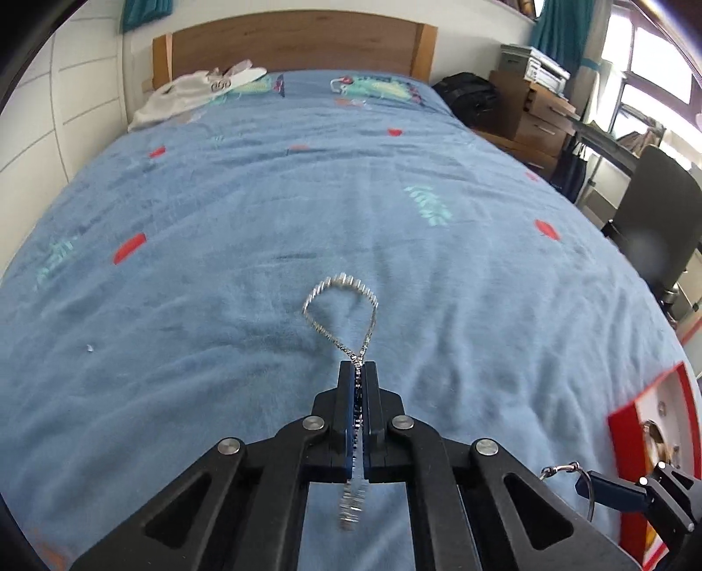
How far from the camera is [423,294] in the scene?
206 millimetres

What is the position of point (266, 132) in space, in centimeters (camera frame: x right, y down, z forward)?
(-18.1, -33.3, 44.7)

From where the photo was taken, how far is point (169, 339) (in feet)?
0.505

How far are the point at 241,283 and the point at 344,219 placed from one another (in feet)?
0.398

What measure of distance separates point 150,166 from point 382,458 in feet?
1.825

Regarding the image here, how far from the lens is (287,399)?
0.466 ft

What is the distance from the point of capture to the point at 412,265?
0.227 m

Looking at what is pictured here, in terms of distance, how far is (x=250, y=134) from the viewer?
44.4cm

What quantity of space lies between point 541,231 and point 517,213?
47mm

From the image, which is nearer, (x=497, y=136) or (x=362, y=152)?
(x=362, y=152)

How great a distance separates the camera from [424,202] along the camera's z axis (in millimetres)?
309

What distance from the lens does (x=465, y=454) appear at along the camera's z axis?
0.066 metres

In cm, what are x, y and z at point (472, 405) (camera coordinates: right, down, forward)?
(7.3, 6.7, 15.1)

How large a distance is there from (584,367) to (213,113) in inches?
39.45

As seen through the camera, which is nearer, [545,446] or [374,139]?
[545,446]

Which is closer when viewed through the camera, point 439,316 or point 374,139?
point 439,316

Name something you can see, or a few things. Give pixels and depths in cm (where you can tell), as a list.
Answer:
- silver bead necklace (342, 303)
- blue patterned bedspread (307, 198): 28.1 cm
- dark chair (654, 220)
- black bag (474, 97): 104.8 cm
- wooden headboard (290, 44)

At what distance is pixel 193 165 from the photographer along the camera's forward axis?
0.335m
